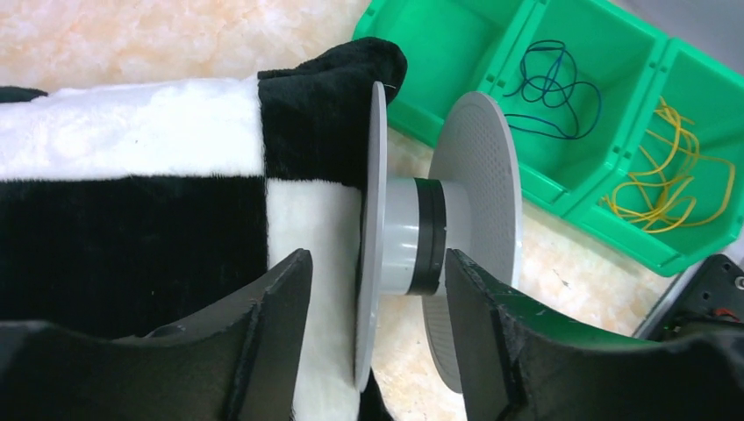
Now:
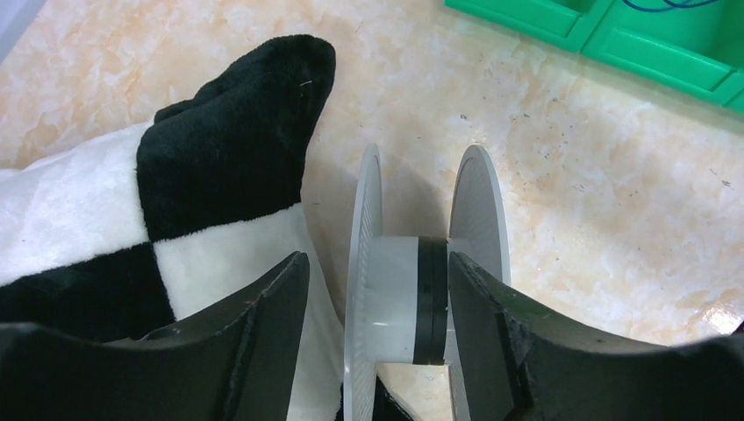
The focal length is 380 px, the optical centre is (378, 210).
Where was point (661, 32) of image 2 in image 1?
[520, 147]
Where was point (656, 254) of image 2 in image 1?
hidden
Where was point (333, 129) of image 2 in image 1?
hidden
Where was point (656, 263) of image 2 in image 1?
hidden
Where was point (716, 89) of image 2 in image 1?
[554, 203]
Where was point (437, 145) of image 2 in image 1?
hidden
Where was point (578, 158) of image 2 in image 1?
hidden
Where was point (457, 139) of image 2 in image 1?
hidden
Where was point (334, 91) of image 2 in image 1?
hidden
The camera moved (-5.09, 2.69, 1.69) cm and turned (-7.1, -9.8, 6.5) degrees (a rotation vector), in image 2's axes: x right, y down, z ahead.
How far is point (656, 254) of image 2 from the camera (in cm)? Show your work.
Match in image 1: hidden, so can't triangulate
Depth ~ 33.4 cm
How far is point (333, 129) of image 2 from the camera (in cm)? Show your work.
Match in image 1: hidden, so can't triangulate
Depth ~ 35.5 cm
